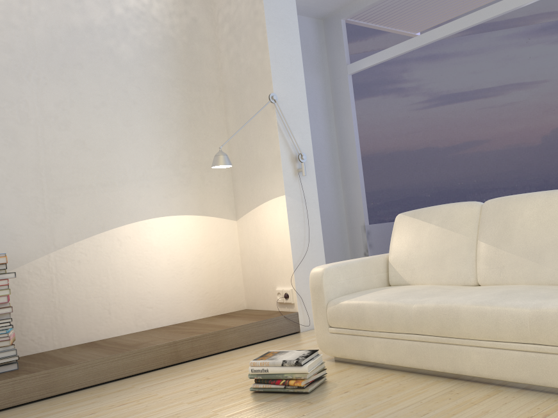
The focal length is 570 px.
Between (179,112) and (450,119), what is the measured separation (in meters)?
6.92

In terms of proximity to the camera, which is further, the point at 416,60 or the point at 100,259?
the point at 416,60

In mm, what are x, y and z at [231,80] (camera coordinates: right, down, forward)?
(-411, -1118, 4957)

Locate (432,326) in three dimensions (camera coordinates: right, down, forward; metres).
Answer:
(0.75, 0.58, 2.76)

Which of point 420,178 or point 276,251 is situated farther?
point 420,178

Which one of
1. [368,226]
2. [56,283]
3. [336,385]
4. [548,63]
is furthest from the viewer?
[548,63]

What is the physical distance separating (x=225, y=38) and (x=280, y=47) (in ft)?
2.07

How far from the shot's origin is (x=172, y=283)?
15.0 ft

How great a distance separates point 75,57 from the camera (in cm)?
428

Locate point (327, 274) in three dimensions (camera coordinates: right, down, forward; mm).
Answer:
(288, 391, 3391)

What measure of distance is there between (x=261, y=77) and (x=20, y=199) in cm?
204

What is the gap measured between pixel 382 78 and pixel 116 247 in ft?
24.9

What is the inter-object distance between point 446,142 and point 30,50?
26.1 ft

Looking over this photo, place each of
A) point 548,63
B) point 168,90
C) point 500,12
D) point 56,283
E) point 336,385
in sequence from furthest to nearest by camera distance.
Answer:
point 548,63, point 500,12, point 168,90, point 56,283, point 336,385

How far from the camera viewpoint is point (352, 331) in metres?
3.19

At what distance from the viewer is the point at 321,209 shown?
7303 mm

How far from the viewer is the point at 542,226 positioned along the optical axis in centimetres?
292

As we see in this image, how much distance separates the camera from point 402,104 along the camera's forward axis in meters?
10.6

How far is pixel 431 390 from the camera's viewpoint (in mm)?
2572

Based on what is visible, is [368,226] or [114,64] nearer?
[114,64]

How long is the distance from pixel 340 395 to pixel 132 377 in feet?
4.95

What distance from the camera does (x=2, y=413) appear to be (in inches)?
120

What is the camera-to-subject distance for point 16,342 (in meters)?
3.82
